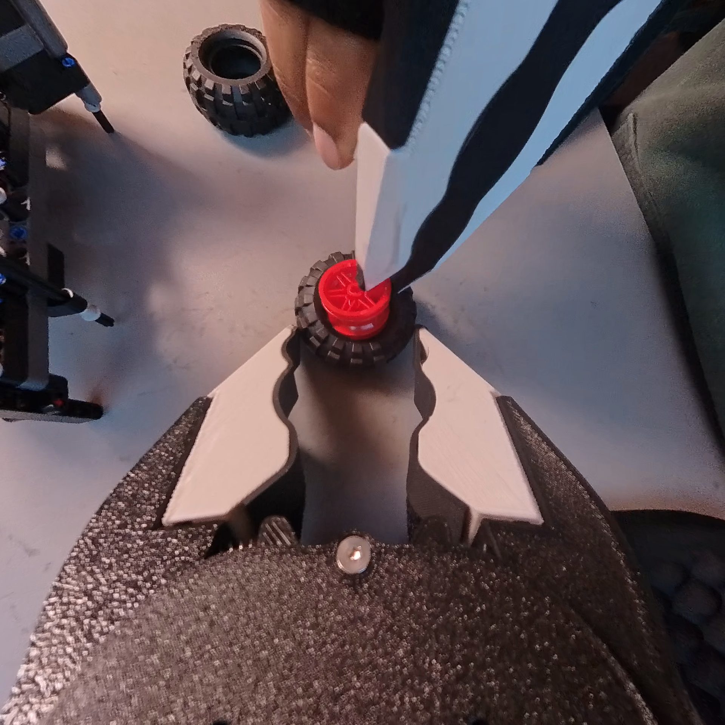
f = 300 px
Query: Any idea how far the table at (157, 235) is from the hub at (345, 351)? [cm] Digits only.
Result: 12.0
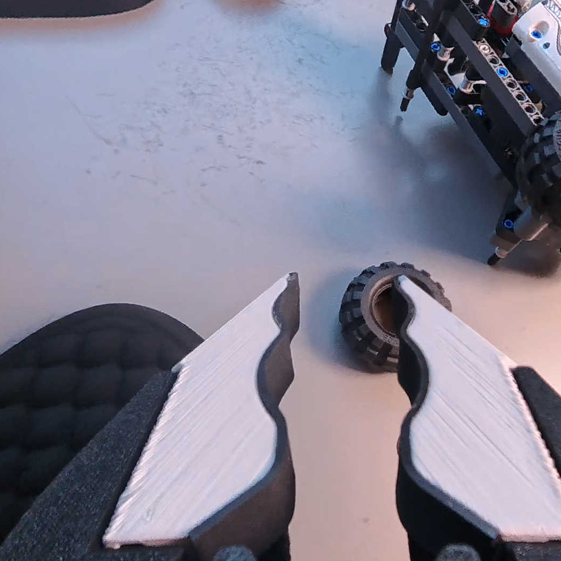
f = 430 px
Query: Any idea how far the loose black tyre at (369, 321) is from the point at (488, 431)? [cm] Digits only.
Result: 12.4
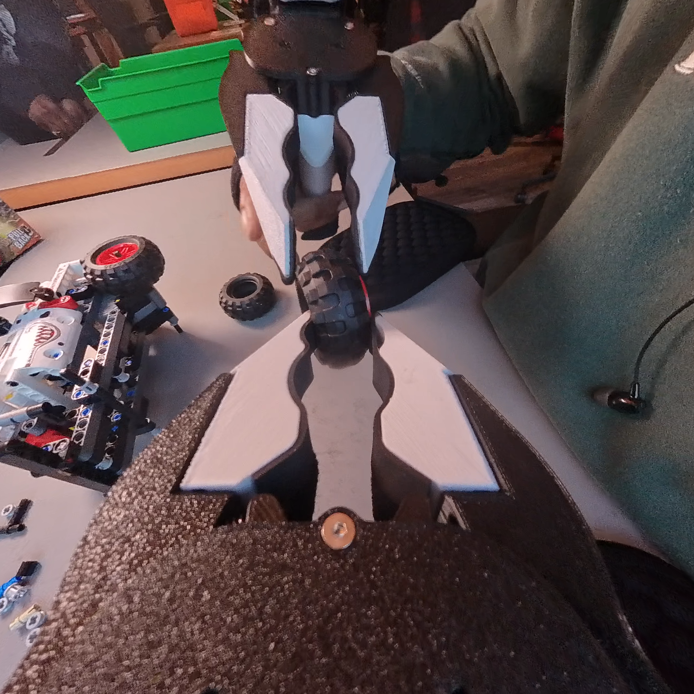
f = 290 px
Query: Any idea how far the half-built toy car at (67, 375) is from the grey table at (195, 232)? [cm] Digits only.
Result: 32.6
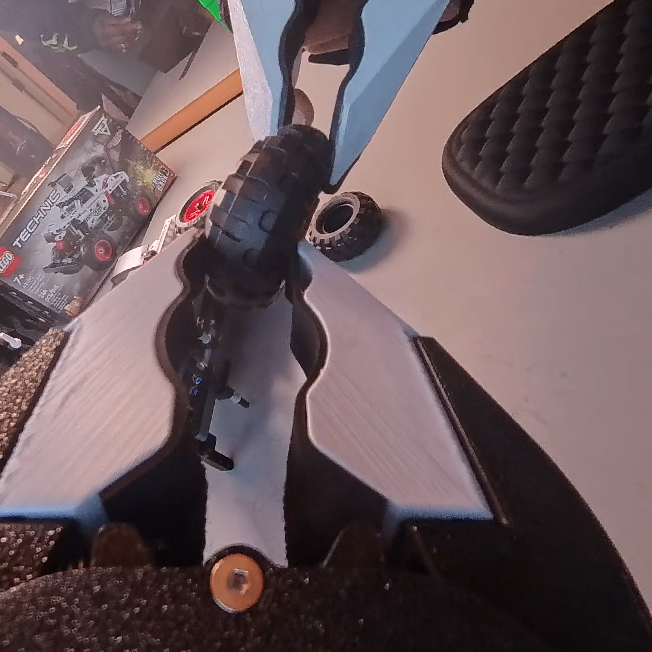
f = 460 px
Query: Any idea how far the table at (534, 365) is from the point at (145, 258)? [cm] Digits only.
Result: 26.2
